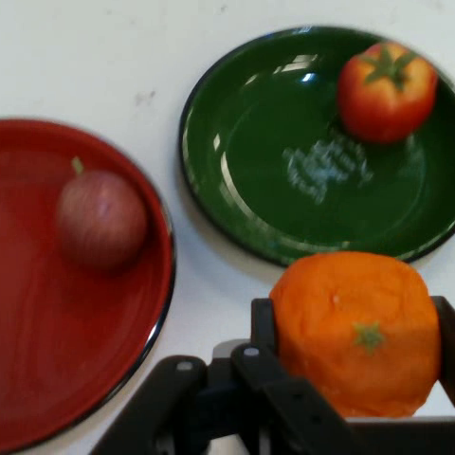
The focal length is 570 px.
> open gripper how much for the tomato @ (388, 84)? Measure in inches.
2.8
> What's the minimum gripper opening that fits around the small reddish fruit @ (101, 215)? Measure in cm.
5.9
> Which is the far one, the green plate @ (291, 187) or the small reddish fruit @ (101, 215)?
green plate
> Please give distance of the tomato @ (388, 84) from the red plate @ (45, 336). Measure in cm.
29.5
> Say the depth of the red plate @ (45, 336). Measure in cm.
39.0
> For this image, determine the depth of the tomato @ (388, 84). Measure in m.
0.409
